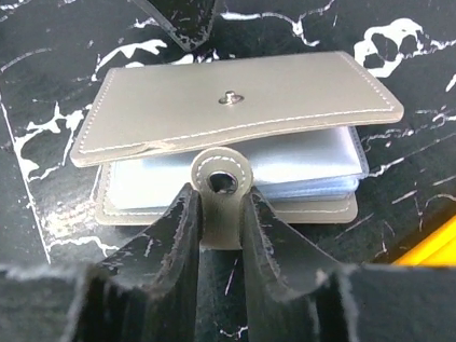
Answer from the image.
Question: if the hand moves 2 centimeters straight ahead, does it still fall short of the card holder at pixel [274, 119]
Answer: no

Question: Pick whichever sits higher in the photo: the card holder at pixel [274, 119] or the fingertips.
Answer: the card holder at pixel [274, 119]

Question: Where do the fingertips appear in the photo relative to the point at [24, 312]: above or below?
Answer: above

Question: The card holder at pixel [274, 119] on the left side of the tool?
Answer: no

